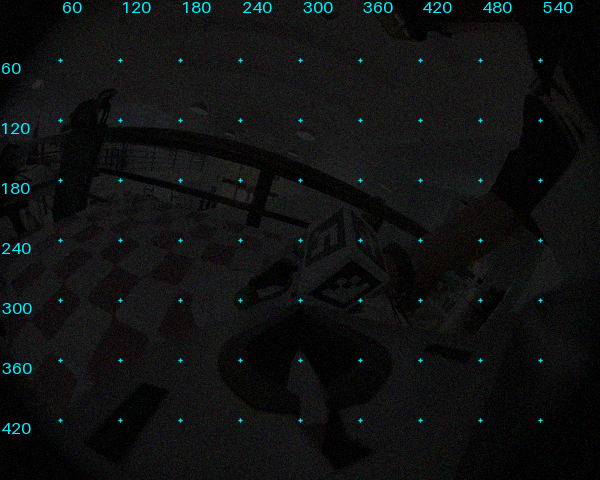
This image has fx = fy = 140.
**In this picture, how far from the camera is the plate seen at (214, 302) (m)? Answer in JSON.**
{"result_m": 0.186}

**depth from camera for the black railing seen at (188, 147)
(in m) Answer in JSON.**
{"result_m": 0.417}

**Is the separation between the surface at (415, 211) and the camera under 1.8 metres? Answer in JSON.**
{"result": false}

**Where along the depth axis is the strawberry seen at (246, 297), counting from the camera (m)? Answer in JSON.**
{"result_m": 0.180}

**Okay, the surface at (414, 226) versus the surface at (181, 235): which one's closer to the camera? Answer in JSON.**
{"result": "surface at (181, 235)"}

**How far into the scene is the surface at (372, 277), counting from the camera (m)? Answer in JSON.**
{"result_m": 0.109}

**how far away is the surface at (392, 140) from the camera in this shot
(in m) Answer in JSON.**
{"result_m": 1.903}

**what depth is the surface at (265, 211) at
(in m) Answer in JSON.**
{"result_m": 0.600}

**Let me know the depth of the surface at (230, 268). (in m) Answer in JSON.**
{"result_m": 0.275}

